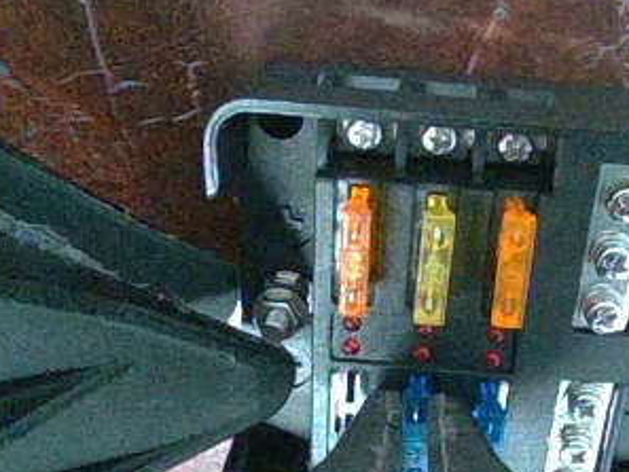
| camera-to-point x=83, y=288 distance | 4 inches |
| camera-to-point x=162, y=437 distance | 5 inches |
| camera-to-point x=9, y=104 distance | 6 inches |
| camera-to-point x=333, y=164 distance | 5 inches |
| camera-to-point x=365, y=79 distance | 5 inches |
